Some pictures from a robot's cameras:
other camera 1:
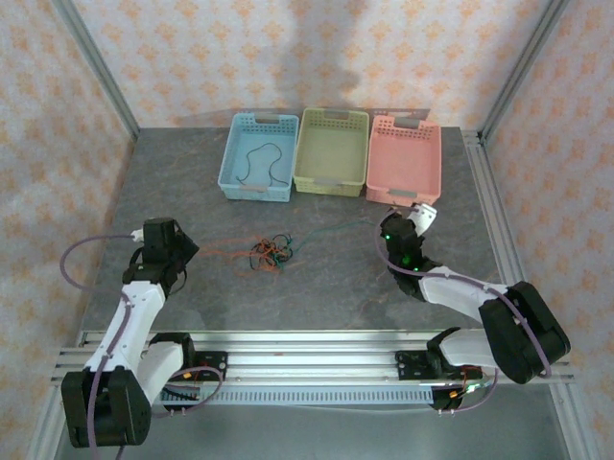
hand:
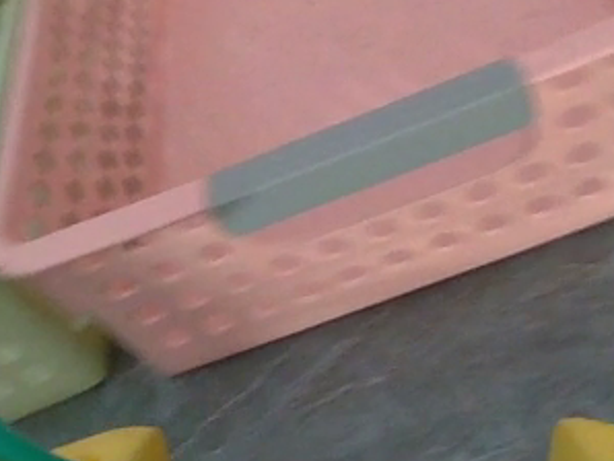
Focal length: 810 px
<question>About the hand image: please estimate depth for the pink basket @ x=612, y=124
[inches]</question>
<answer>8.1 inches</answer>
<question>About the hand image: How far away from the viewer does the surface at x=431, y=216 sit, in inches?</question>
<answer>8.9 inches</answer>
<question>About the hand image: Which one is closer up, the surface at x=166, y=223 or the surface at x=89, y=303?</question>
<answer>the surface at x=166, y=223</answer>
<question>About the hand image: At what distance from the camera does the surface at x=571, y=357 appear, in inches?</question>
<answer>8.8 inches</answer>
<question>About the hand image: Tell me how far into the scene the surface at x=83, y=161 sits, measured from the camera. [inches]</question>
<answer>11.0 inches</answer>
